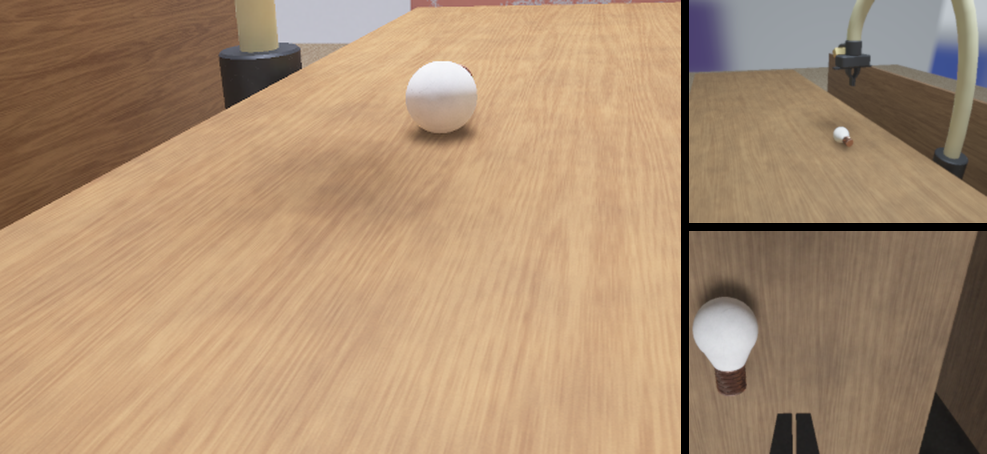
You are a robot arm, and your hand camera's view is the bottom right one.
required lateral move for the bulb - left
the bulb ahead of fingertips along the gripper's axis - 126 millimetres
